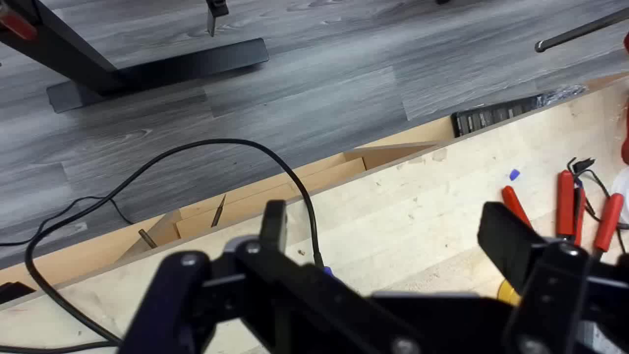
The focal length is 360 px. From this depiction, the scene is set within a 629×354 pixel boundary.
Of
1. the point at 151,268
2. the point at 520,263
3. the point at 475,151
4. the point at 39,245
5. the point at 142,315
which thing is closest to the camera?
the point at 142,315

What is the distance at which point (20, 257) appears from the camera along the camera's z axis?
118.4 cm

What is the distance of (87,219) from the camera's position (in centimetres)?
124.0

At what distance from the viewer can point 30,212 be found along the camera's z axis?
3.906 ft

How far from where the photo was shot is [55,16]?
2.328 feet

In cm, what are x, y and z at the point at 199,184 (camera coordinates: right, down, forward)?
(-43.3, 2.5, 133.3)

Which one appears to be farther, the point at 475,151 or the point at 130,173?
the point at 130,173

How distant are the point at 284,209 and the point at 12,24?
0.703 metres

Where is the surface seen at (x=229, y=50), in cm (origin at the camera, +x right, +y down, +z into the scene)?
(-30.5, -44.6, 126.1)

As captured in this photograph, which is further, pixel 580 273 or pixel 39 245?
pixel 39 245

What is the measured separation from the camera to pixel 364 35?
146.6cm

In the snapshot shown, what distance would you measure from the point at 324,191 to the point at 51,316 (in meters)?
0.299

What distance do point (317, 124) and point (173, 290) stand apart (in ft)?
4.456

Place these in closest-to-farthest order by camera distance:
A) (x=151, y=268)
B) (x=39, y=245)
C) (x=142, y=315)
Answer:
1. (x=142, y=315)
2. (x=151, y=268)
3. (x=39, y=245)

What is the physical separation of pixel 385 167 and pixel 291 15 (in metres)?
1.139

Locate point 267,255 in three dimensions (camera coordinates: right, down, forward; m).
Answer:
(-0.015, 0.024, 0.112)

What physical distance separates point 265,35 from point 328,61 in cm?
26.3

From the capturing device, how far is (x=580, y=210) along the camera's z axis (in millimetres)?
491

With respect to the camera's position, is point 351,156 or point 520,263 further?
point 351,156

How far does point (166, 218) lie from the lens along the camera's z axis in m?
1.034

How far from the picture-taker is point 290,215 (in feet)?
1.333

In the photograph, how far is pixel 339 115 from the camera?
4.766ft

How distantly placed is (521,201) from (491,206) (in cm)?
39.1
